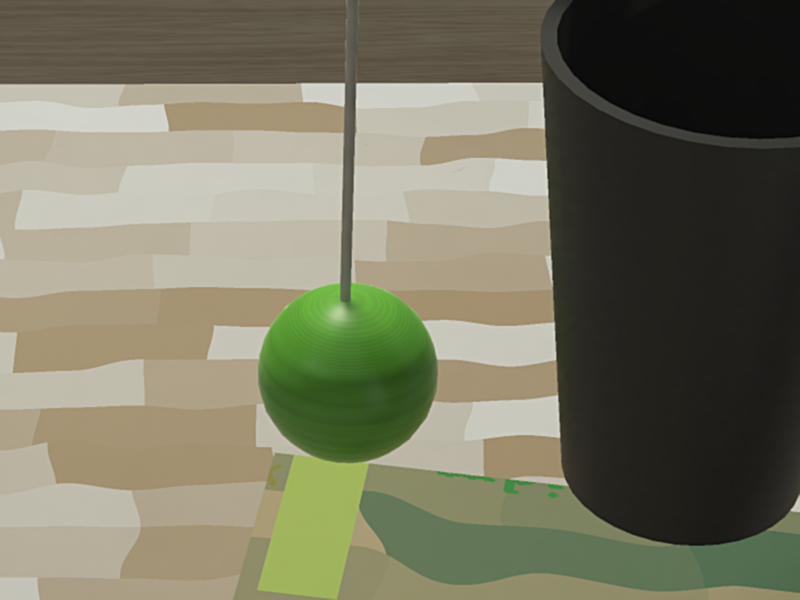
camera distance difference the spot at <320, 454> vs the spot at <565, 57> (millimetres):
76
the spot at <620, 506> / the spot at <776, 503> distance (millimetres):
31
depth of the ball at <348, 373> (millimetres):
545
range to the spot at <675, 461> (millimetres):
492
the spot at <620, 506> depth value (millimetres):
506
